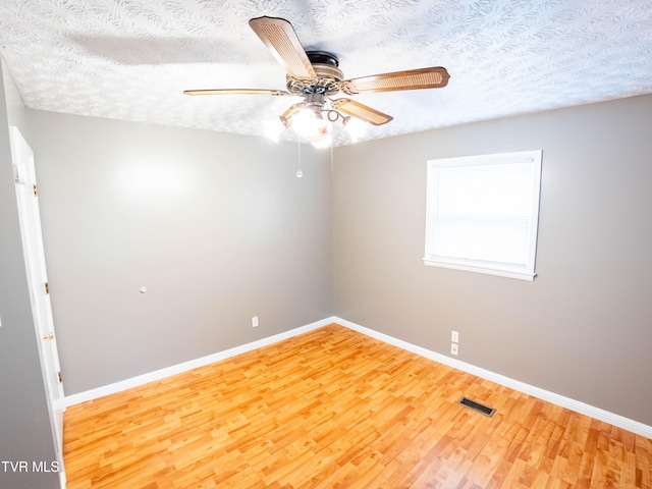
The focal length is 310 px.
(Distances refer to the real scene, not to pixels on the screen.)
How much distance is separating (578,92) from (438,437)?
8.44ft

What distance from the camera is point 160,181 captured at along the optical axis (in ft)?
9.71

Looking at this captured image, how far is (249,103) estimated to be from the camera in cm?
233

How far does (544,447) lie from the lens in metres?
2.18

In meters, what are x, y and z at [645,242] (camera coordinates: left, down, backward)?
(-2.23, -0.01, -2.19)

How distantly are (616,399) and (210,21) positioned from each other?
354cm

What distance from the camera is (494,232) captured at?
2.91m

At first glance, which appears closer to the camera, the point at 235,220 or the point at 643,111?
the point at 643,111

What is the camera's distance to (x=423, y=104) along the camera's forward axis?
2369 millimetres

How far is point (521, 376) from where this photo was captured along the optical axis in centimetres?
284

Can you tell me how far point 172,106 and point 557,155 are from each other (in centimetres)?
303

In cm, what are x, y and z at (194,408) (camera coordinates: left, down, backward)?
(111, 138, -265)

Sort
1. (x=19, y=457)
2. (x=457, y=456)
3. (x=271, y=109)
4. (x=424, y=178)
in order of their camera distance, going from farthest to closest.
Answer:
(x=424, y=178) → (x=271, y=109) → (x=457, y=456) → (x=19, y=457)

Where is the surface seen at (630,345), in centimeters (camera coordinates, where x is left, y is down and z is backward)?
(-222, 74, -229)

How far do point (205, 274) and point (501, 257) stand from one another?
2.92 meters

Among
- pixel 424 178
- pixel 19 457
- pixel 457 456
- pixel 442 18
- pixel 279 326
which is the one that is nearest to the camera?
pixel 442 18

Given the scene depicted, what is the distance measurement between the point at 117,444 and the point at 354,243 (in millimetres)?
3024

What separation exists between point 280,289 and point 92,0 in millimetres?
3154

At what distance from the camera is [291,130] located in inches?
128

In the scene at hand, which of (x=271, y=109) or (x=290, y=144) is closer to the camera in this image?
(x=271, y=109)

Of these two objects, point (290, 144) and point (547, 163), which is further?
point (290, 144)

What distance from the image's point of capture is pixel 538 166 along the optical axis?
258 centimetres

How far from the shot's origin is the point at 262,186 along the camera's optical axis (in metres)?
3.63
